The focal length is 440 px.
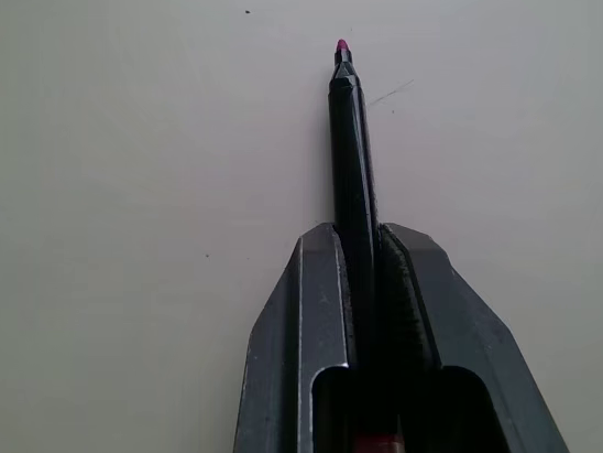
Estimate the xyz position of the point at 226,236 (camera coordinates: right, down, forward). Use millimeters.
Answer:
(-18, 2, 106)

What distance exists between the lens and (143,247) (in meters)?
0.103

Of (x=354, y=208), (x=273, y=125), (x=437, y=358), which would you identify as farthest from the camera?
(x=273, y=125)

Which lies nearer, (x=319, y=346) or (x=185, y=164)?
(x=319, y=346)

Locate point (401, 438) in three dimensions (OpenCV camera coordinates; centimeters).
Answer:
(1.7, 3.6, 7.5)

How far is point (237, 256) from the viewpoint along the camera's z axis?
104 millimetres

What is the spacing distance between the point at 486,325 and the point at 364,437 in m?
0.030

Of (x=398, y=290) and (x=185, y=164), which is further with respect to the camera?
(x=185, y=164)

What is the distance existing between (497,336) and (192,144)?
0.085 metres

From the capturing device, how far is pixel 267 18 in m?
0.128

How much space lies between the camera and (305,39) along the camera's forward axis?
126 mm

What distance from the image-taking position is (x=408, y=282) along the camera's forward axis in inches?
2.83

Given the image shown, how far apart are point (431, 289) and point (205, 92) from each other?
83 mm

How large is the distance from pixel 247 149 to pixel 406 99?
46 mm

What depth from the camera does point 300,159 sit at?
0.114 m

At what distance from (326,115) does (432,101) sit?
0.099 ft

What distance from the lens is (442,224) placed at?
10.9 cm

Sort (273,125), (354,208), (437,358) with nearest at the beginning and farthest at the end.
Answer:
(437,358) < (354,208) < (273,125)

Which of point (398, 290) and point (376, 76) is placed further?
point (376, 76)

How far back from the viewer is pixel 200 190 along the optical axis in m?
0.109

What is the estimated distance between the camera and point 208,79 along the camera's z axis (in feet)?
0.395

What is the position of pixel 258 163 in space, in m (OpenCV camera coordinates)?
(-0.011, -0.016, 0.113)

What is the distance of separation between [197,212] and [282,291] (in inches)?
1.75
